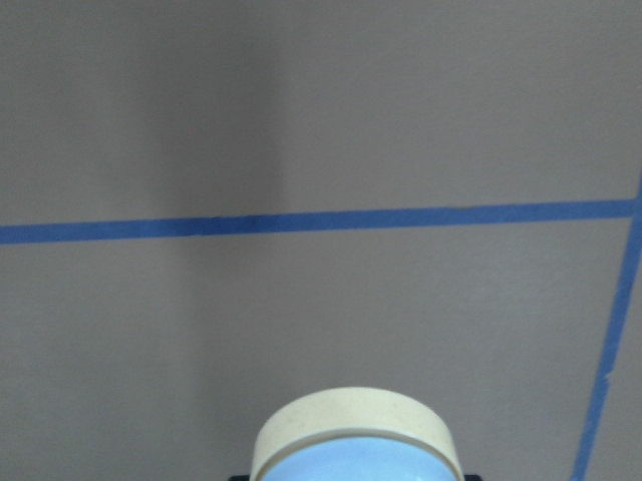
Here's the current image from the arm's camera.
Which one is more distant from the lens: the point at (320, 243) or the point at (258, 31)?
A. the point at (320, 243)
B. the point at (258, 31)
Answer: A
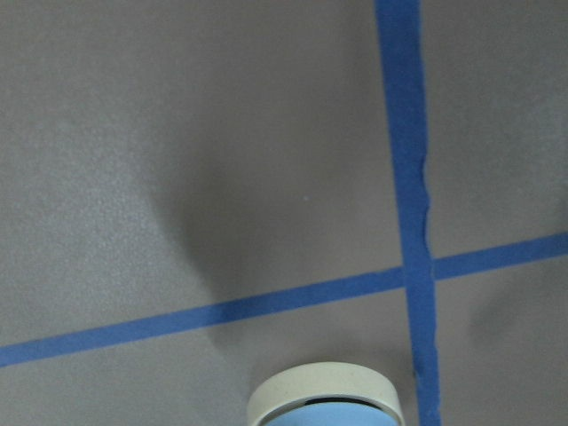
Which one is more distant from the lens: the point at (249, 145) or the point at (74, 335)?
A. the point at (249, 145)
B. the point at (74, 335)
Answer: B
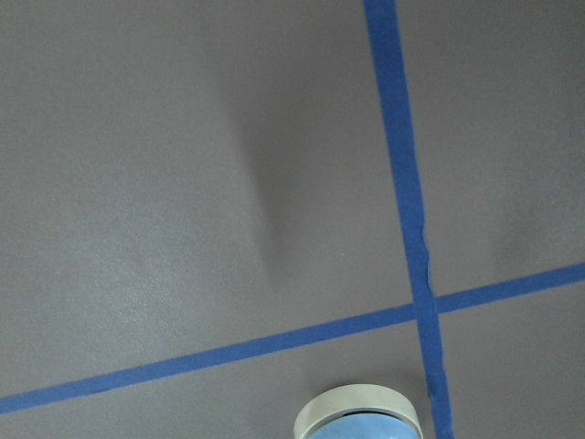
Which one is more distant from the lens: the point at (388, 309) or the point at (264, 45)?
A. the point at (388, 309)
B. the point at (264, 45)
Answer: A
